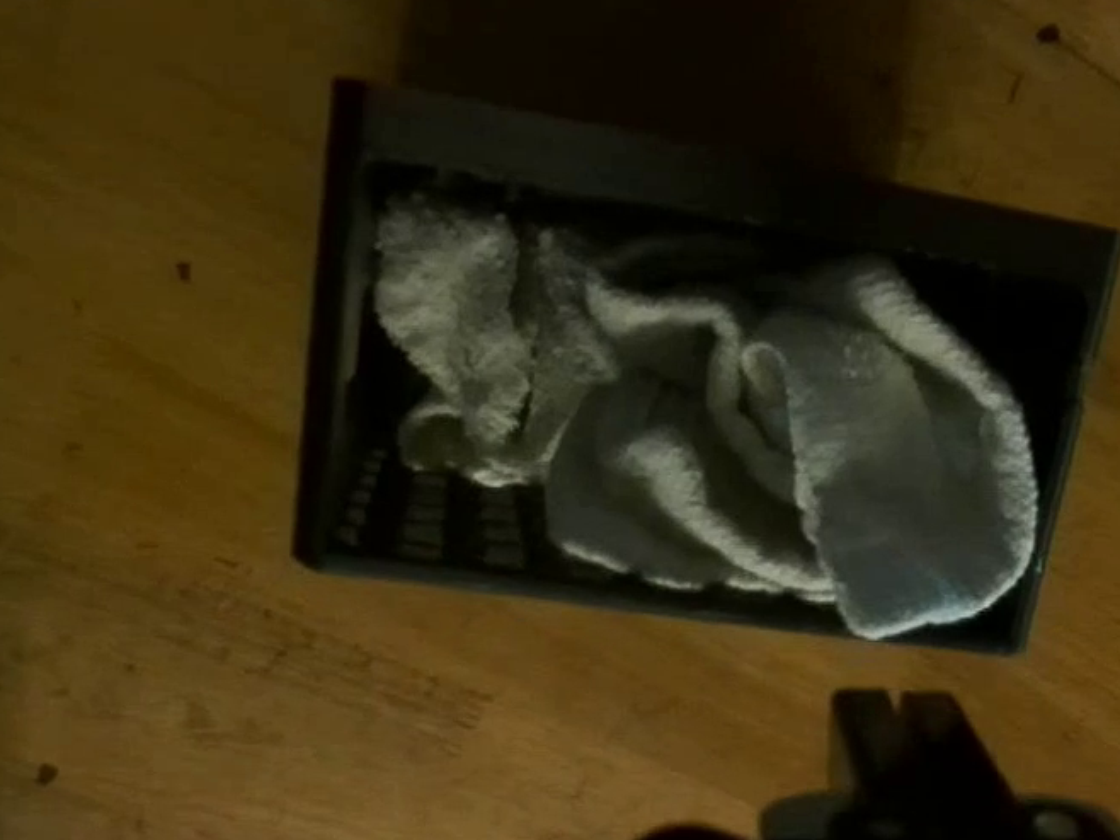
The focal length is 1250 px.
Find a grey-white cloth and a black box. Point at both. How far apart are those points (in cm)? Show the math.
Grey-white cloth: pixel (758, 426), depth: about 23.0 cm
Black box: pixel (1006, 268), depth: about 21.5 cm
Difference across the image: about 4.9 cm
Depth difference = 23.0 - 21.5 = 1.5 cm
Total distance = sqrt(difference across the image^2 + depth difference^2) = sqrt(4.9^2 + 1.5^2) = 5.1 cm
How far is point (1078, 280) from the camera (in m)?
0.216
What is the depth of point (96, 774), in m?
0.350
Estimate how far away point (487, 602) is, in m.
0.354
